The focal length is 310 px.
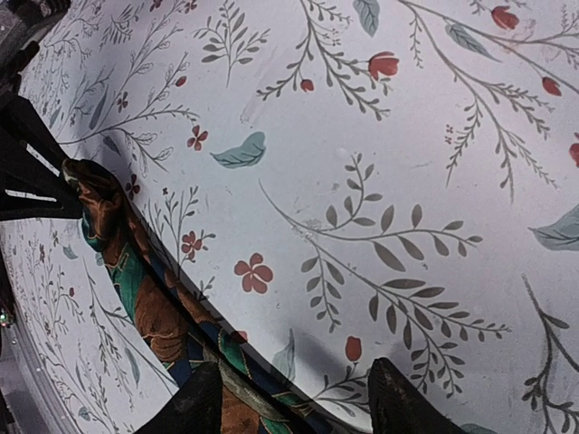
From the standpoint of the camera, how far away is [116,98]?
0.582ft

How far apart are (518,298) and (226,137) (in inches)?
5.04

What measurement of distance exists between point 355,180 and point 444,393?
8.1 centimetres

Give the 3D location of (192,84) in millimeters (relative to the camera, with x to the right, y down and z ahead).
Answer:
(-50, -66, 142)

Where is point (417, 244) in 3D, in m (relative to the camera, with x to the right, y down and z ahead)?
(0.041, 0.010, 0.093)

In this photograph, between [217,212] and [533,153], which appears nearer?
[533,153]

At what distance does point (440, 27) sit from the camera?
9.0cm

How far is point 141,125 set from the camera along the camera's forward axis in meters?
0.160

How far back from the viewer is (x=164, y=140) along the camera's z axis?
0.149 meters

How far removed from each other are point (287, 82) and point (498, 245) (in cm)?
9.9

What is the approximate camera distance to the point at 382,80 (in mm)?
100

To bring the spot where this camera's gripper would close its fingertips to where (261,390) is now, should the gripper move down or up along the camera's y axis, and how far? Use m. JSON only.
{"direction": "down", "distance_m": 0.018}

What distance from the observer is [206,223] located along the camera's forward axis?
132 millimetres

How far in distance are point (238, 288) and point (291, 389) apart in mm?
47

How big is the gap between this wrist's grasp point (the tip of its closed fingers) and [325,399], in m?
0.024

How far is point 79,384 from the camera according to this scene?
0.199 metres

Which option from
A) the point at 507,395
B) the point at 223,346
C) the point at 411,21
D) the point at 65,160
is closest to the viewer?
the point at 507,395

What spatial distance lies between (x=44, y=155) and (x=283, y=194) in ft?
0.495

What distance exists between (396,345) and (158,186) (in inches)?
5.16

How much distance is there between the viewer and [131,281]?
0.139 m

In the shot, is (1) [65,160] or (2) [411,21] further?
(1) [65,160]

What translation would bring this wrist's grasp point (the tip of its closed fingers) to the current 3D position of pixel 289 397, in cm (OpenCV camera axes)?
(-0.2, 2.1, 1.5)

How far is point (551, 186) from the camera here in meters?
0.073

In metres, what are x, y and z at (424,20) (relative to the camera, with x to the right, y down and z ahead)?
(0.050, -0.073, 0.093)

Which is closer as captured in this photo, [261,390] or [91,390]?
[261,390]

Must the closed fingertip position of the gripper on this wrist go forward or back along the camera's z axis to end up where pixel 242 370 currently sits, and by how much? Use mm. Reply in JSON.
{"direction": "forward", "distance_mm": 22}

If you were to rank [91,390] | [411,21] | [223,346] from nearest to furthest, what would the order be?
[411,21], [223,346], [91,390]
